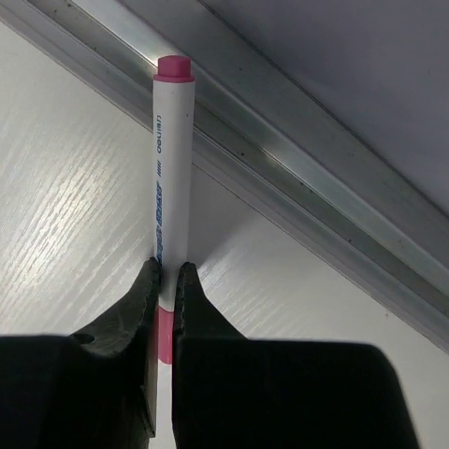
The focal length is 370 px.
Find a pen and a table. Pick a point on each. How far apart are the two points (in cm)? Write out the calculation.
Pen: at (169, 187), depth: about 11.7 cm
Table: at (8, 214), depth: about 13.3 cm
Difference across the image: about 6.0 cm
Depth difference = 13.3 - 11.7 = 1.6 cm
Total distance = sqrt(difference across the image^2 + depth difference^2) = sqrt(6.0^2 + 1.6^2) = 6.2 cm
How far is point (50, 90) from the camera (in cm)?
11.4
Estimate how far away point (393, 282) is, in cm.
15.2
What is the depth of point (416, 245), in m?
0.149
